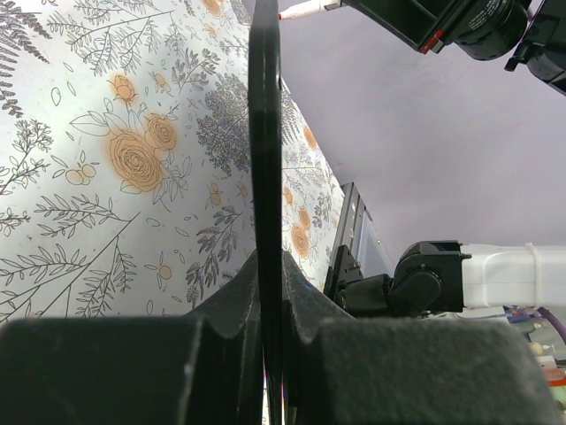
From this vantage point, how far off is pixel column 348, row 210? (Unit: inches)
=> about 24in
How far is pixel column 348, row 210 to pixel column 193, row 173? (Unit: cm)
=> about 38cm
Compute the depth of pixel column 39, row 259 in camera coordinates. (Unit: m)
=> about 0.16m
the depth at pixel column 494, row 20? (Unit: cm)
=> about 29cm
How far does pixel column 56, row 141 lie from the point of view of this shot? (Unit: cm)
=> about 19cm
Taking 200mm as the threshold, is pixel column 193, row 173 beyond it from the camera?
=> yes
